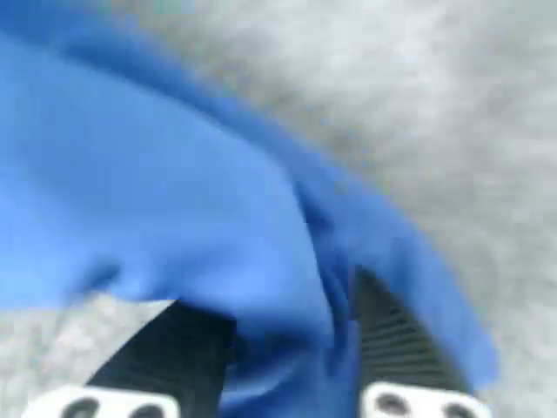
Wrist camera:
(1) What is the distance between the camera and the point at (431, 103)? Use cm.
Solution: That's 15.5 cm.
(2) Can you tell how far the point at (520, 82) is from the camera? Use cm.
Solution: Roughly 15.6 cm from the viewpoint.
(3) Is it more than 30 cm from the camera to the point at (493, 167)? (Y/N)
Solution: N.
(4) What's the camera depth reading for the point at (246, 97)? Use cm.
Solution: About 14.7 cm.
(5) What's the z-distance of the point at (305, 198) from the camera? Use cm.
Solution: It's roughly 14.0 cm from the lens.
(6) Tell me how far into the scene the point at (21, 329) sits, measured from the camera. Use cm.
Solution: Close to 16.0 cm.
